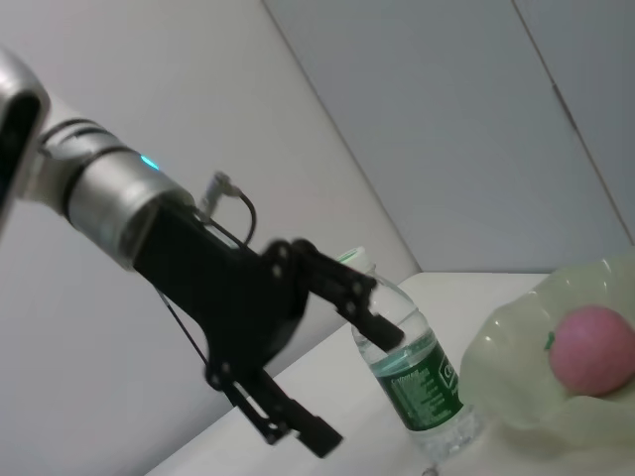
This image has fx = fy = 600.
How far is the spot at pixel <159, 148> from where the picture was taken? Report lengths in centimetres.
85.0 centimetres

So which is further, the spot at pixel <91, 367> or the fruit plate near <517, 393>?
the spot at pixel <91, 367>

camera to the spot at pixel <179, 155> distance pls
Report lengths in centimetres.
85.7 centimetres

